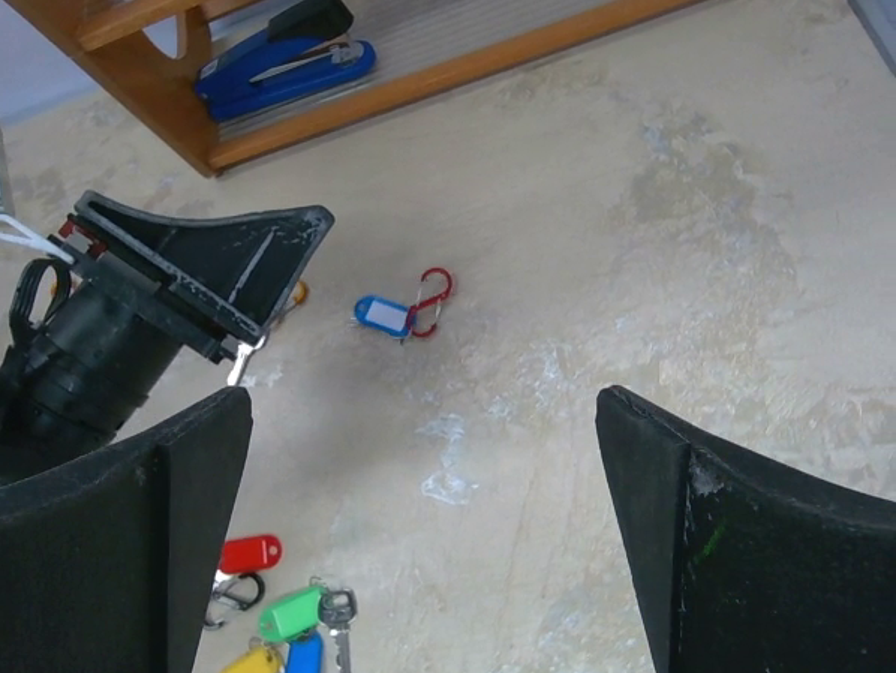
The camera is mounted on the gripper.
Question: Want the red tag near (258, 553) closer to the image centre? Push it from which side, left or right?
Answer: left

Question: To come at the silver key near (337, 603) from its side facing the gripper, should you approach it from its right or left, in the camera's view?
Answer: right

